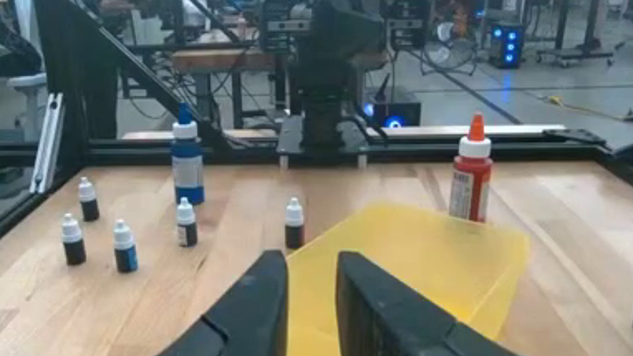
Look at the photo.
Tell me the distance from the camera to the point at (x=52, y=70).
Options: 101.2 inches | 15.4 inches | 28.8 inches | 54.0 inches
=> 28.8 inches
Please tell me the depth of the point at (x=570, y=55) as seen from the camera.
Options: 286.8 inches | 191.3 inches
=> 191.3 inches
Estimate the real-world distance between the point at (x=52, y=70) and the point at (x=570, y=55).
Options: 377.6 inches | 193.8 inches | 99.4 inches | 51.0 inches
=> 193.8 inches
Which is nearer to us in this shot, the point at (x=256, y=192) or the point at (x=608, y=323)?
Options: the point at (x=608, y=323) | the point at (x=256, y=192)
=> the point at (x=608, y=323)
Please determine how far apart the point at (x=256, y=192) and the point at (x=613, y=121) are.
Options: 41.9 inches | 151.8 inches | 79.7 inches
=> 151.8 inches
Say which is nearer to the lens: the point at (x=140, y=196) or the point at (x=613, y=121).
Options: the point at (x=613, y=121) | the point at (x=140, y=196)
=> the point at (x=140, y=196)
